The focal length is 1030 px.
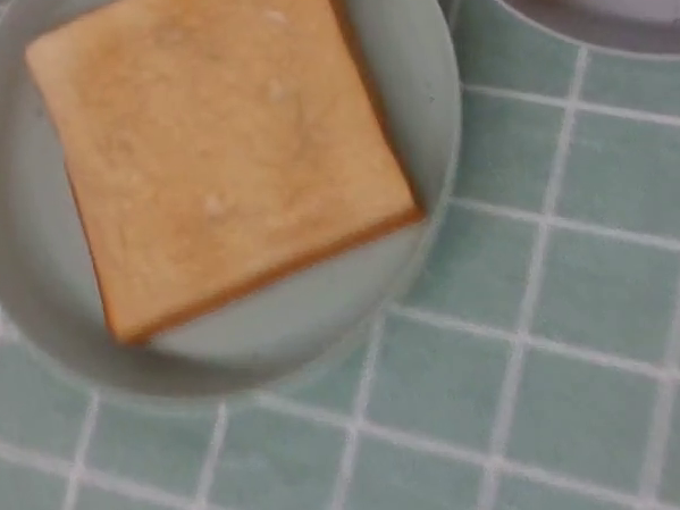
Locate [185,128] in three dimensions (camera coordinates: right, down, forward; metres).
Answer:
(-0.049, -0.040, 0.337)

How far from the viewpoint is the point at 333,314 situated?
350 mm

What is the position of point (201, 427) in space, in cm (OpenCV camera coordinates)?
(-4.8, 6.0, 36.2)

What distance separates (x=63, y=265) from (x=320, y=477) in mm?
123

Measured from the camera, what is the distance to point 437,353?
34.1 centimetres

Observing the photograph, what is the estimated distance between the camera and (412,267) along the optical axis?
334mm

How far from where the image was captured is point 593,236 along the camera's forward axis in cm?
33.3

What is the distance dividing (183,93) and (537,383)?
148mm

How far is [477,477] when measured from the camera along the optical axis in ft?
1.075

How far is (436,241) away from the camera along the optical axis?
35.0 cm

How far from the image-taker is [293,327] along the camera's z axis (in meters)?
0.355

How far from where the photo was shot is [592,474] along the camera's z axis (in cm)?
31.6

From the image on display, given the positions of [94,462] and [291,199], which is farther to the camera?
[94,462]

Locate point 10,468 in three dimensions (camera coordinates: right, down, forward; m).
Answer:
(-0.118, 0.077, 0.384)

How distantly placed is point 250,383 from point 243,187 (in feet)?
0.224

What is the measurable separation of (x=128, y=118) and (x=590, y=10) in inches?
6.23

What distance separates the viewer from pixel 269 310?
1.173ft

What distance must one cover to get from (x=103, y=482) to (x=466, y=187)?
0.164 metres

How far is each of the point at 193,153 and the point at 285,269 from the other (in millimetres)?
47
